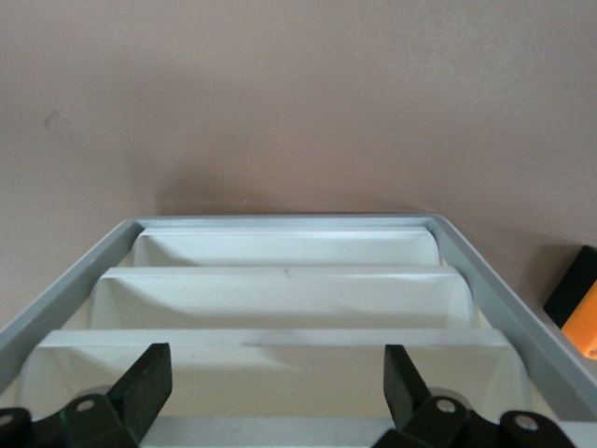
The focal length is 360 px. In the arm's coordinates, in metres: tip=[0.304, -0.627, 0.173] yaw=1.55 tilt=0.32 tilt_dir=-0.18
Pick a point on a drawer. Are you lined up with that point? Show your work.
Drawer: at (279, 369)
Where the gripper would land: (278, 364)
Gap right in the picture ~ -0.003 m
Gap up in the picture ~ -0.023 m
Picture right, in the arm's axes = (cos(yaw), sin(yaw)) = (cos(1.55), sin(1.55)) = (0.021, 1.000)
Picture up, in the arm's axes = (-sin(yaw), cos(yaw)) = (-1.000, 0.021)
Move = gap right * picture right + gap up * picture up = -0.003 * (0.021, 1.000) + (-0.023) * (-1.000, 0.021) = (0.023, -0.003) m
Goal = tip + move = (0.304, -0.627) + (0.023, -0.003) = (0.327, -0.630) m
Distance to move = sqrt(0.023**2 + (-0.003)**2) = 0.023 m
Lined up (within 0.02 m)? 0.023 >= 0.02, so no
